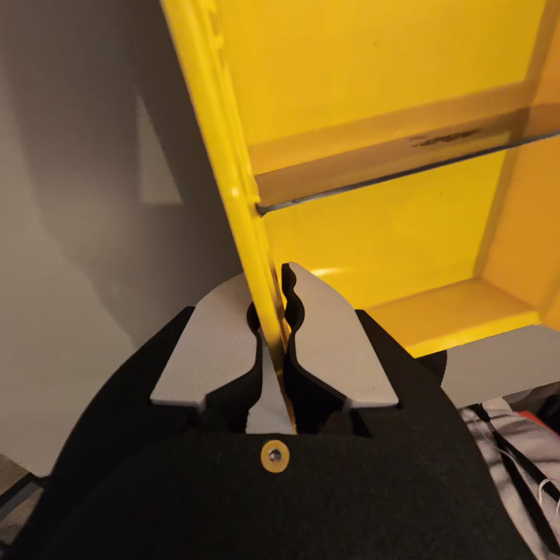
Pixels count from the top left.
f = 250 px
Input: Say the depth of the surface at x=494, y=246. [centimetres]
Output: Roughly 20.6 centimetres.
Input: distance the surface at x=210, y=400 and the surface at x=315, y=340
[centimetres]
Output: Estimated: 3.6 centimetres.
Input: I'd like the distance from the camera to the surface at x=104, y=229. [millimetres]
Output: Around 151 millimetres.
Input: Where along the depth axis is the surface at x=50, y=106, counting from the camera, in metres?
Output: 0.119 metres.
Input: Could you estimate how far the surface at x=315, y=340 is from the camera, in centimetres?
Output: Estimated at 8.1 centimetres.
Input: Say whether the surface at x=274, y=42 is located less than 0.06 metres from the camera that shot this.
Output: No
